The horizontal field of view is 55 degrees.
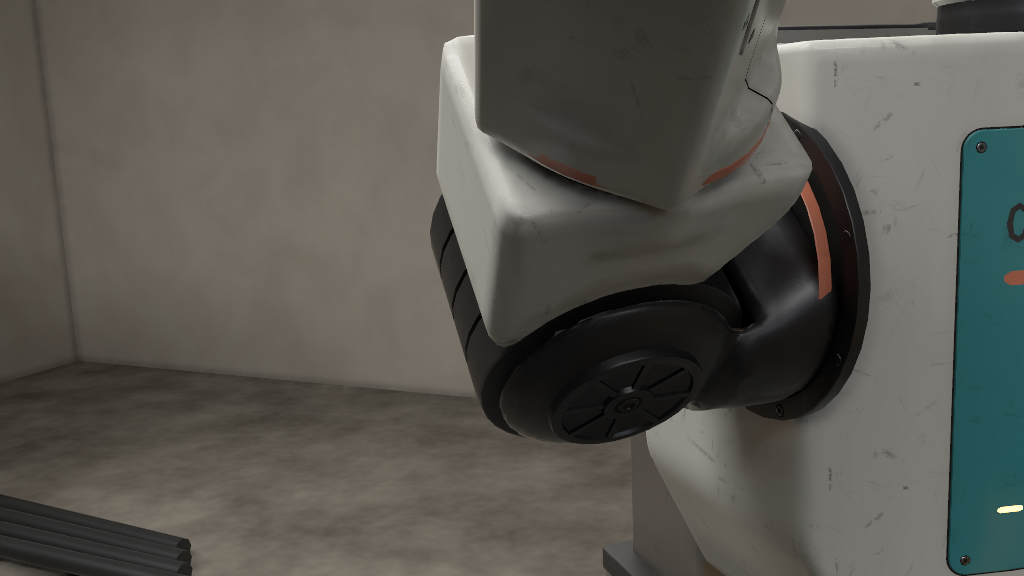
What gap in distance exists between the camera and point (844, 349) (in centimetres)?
38.3

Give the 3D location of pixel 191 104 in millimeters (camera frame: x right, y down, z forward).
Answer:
(-1540, -881, 4696)

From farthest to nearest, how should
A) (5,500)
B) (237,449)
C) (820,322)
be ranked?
(237,449) → (5,500) → (820,322)

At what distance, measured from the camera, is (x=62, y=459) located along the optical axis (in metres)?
3.704

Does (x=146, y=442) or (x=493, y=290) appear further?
(x=146, y=442)

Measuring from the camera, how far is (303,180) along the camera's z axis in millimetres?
4488

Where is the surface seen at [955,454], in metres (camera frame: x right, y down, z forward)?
(0.189, 0.071, 0.417)

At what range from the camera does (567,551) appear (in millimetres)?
2728

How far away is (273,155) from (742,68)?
14.609 ft

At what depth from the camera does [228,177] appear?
4675 mm

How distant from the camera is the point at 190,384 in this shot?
15.529 feet

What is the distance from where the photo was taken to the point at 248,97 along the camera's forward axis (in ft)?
14.903

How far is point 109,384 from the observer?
4.802m

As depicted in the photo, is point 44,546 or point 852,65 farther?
point 44,546

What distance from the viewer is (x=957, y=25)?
474 mm

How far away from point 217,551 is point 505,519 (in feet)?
2.775

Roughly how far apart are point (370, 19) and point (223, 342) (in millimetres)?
1781

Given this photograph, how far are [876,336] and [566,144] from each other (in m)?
0.193

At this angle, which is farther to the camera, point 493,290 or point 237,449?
point 237,449

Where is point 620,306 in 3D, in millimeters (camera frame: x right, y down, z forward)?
(39, 7, 348)

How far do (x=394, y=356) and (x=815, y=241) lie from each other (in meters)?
4.124

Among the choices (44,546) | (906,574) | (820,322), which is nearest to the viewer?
(820,322)

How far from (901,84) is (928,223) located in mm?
58
